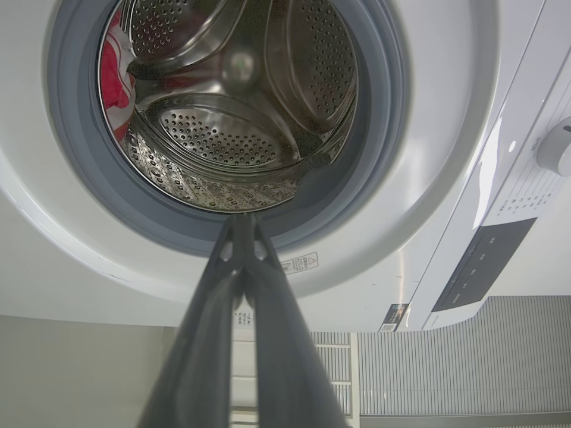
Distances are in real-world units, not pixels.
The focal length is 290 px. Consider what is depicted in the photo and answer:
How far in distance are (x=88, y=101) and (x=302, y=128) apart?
19.19 inches

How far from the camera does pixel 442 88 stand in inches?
10.88

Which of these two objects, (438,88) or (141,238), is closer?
(438,88)

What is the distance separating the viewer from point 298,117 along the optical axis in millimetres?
686

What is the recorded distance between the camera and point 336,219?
1.159 ft

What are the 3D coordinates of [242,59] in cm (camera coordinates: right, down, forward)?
(-9.0, -33.0, 60.8)

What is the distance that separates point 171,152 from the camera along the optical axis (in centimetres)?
68.9

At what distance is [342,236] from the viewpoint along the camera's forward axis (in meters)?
0.371

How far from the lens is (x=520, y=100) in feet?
0.910

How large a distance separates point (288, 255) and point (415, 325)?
8.95 inches

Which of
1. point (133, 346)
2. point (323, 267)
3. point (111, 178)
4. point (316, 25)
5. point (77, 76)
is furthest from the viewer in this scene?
point (133, 346)

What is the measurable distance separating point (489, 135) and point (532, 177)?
8.6cm

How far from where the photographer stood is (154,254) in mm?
377

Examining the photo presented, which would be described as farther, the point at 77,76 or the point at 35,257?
the point at 35,257

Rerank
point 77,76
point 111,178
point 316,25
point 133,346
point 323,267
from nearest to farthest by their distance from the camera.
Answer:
1. point 77,76
2. point 111,178
3. point 323,267
4. point 316,25
5. point 133,346

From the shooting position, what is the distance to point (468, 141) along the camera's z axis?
297 mm

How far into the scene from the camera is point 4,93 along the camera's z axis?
24.6 cm

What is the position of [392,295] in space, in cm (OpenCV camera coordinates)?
(14.0, 10.7, 41.2)

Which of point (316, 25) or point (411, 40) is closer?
point (411, 40)

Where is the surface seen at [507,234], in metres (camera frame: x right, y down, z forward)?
(0.265, 0.024, 0.382)

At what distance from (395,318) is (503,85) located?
315 mm

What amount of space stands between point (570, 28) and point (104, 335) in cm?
123.7

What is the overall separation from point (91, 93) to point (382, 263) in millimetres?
396
